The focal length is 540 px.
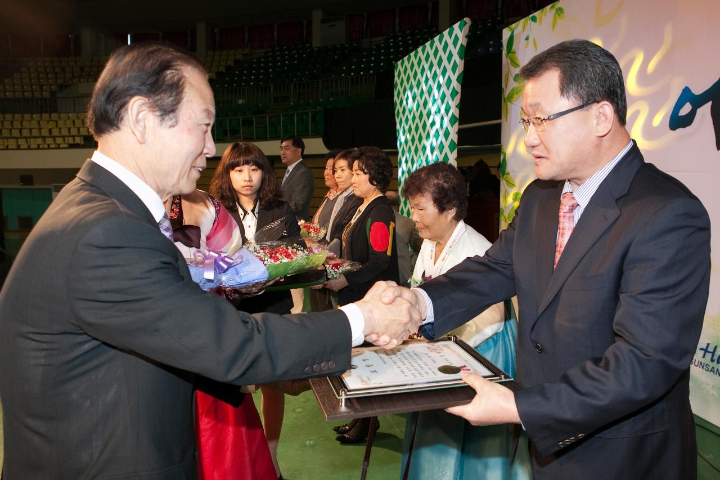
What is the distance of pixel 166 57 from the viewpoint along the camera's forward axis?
121cm

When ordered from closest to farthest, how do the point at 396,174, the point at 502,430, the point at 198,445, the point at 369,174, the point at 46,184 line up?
1. the point at 198,445
2. the point at 502,430
3. the point at 369,174
4. the point at 396,174
5. the point at 46,184

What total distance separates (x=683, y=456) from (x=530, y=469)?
842 millimetres

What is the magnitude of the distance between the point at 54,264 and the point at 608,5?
3441mm

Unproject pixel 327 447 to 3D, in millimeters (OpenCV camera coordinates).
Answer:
(-195, 1253, 3281)

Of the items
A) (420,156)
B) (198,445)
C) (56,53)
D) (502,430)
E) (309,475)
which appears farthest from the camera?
(56,53)

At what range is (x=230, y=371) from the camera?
3.73 feet

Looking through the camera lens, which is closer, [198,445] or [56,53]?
[198,445]

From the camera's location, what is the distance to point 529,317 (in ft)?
5.29

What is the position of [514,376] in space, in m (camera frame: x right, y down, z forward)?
(0.65, 0.58, 2.30)

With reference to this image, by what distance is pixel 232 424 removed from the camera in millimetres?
2438

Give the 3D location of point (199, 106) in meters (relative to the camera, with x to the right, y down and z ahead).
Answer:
(-0.37, -0.31, 1.26)

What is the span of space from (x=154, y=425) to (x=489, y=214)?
7.01 metres

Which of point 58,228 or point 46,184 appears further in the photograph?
point 46,184

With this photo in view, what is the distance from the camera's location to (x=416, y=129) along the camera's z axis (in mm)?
4828

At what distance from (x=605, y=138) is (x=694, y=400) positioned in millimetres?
2459

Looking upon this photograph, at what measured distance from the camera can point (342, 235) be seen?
4.13 m

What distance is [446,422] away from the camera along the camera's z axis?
7.27 feet

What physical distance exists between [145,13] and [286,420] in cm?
1825

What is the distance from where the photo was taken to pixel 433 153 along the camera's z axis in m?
4.51

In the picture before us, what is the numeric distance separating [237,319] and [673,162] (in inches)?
111

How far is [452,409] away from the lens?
133 centimetres

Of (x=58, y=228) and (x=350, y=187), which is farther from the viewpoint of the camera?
(x=350, y=187)
